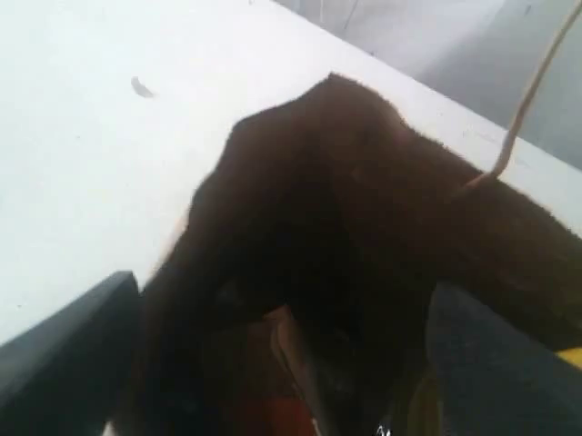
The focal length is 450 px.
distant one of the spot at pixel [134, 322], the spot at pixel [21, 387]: The spot at pixel [134, 322]
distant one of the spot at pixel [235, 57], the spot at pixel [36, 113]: The spot at pixel [235, 57]
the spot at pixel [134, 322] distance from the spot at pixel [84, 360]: 2.4 cm
